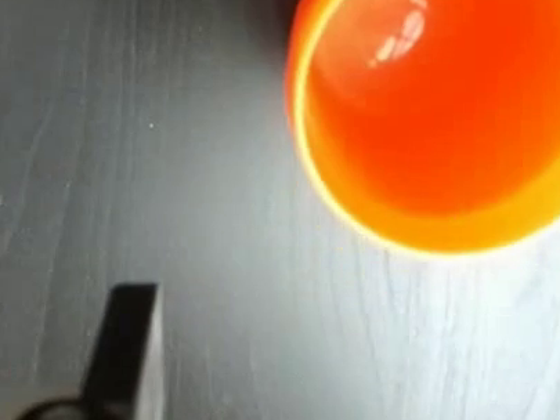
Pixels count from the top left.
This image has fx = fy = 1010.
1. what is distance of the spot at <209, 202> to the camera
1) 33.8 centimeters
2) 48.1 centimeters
1
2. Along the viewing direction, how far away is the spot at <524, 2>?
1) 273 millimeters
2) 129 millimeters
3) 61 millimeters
1
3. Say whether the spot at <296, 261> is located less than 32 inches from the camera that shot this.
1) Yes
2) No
1
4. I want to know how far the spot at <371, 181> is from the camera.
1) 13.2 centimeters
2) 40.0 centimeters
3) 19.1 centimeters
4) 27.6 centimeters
4
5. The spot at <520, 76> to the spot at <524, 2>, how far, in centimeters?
2.0 centimeters
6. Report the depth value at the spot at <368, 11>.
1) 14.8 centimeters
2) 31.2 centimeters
2
